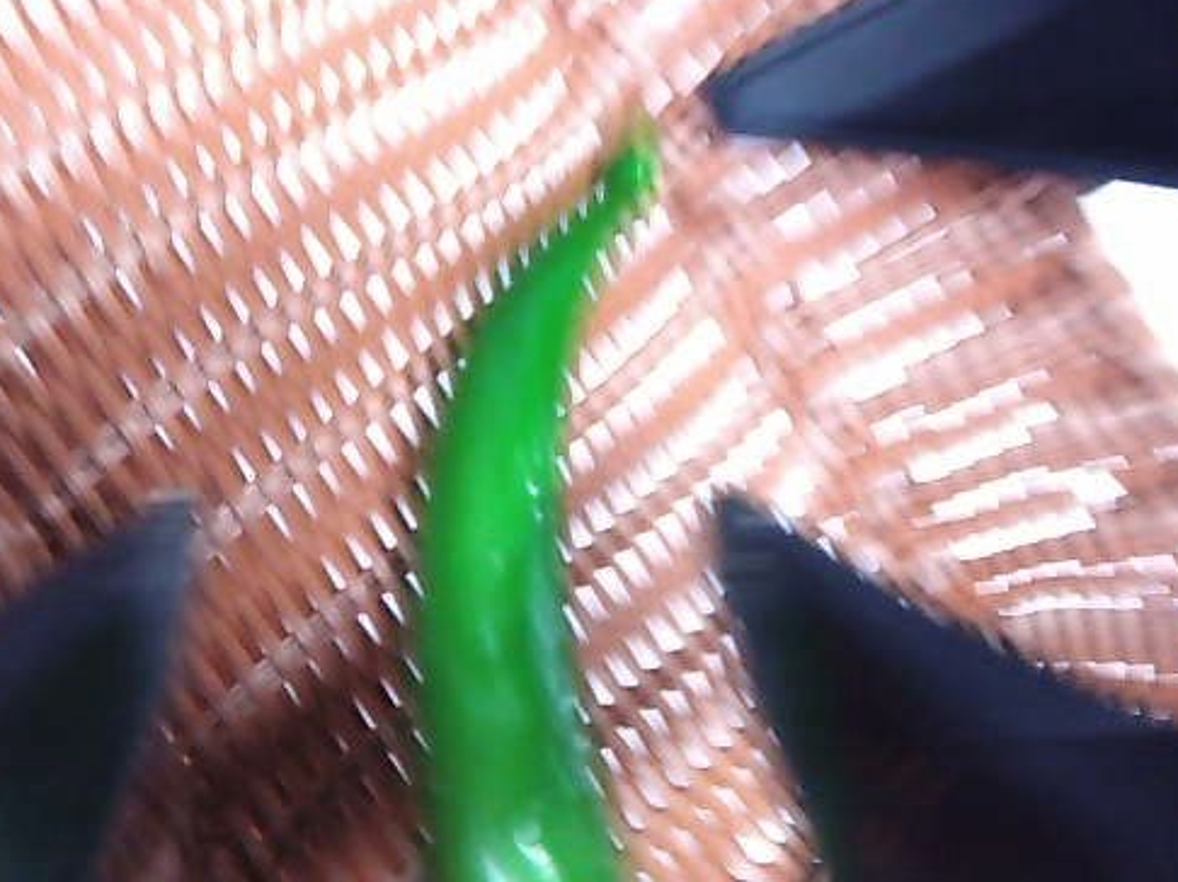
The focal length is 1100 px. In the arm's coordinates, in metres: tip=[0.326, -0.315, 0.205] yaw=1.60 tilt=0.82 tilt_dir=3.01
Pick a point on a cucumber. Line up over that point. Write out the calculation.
Cucumber: at (512, 640)
Going straight down, the gripper lands at: (422, 572)
Error right in the image ~ 0.012 m
Error up in the image ~ -0.010 m
Image right, in the arm's axes = (cos(yaw), sin(yaw)) = (cos(1.60), sin(1.60)) = (-0.029, 1.000)
Image up, in the arm's axes = (-sin(yaw), cos(yaw)) = (-1.000, -0.029)
Move = error right * image right + error up * image up = 0.012 * (-0.029, 1.000) + (-0.010) * (-1.000, -0.029) = (0.010, 0.012) m
New position = tip + move = (0.326, -0.315) + (0.010, 0.012) = (0.336, -0.303) m
Distance to move = sqrt(0.010**2 + 0.012**2) = 0.016 m
Lined up before the move (within 0.02 m)? 0.016 < 0.02, so yes
